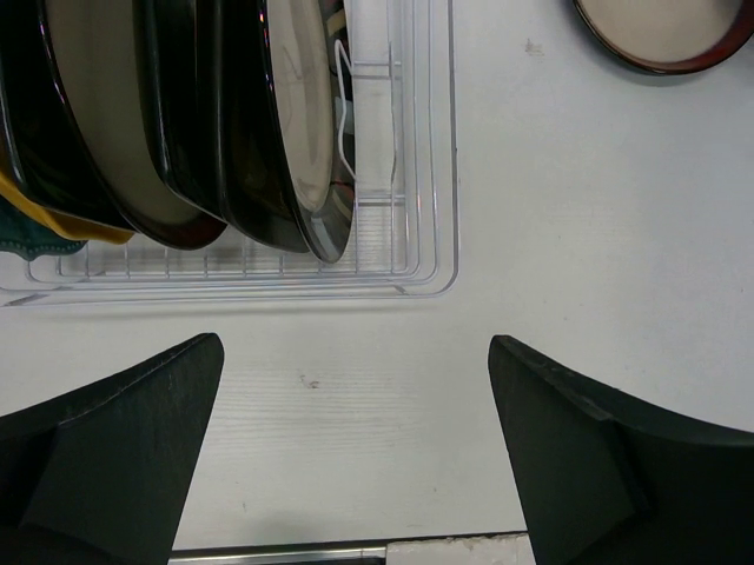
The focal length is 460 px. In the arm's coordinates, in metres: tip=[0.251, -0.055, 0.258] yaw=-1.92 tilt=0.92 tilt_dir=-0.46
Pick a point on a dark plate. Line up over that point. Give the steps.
Dark plate: pixel (53, 170)
Going straight down, the gripper lands at: (324, 316)
Error right in the image ≈ -0.121 m
Error up in the image ≈ 0.068 m
Image right, in the arm's axes = (cos(yaw), sin(yaw)) = (cos(-1.92), sin(-1.92)) = (-0.342, -0.940)
Image up, in the arm's axes = (-sin(yaw), cos(yaw)) = (0.940, -0.342)
Move = error right × image right + error up × image up = -0.121 × (-0.342, -0.940) + 0.068 × (0.940, -0.342) = (0.105, 0.090) m
New position = tip + move = (0.251, -0.055) + (0.105, 0.090) = (0.356, 0.035) m
Length of the move = √(0.105² + 0.090²) = 0.138 m
Lined up before moving (within 0.02 m)? 0.138 ≥ 0.02, so no
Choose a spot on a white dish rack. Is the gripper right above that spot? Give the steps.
White dish rack: pixel (402, 253)
Going straight down, the gripper lands at: (324, 316)
Error right in the image ≈ 0.066 m
Error up in the image ≈ 0.055 m
Image right, in the arm's axes = (cos(yaw), sin(yaw)) = (cos(-1.92), sin(-1.92)) = (-0.342, -0.940)
Image up, in the arm's axes = (-sin(yaw), cos(yaw)) = (0.940, -0.342)
Move = error right × image right + error up × image up = 0.066 × (-0.342, -0.940) + 0.055 × (0.940, -0.342) = (0.029, -0.081) m
New position = tip + move = (0.251, -0.055) + (0.029, -0.081) = (0.280, -0.136) m
Length of the move = √(0.029² + (-0.081)²) = 0.086 m
Lined up (within 0.02 m)? 0.086 ≥ 0.02, so no
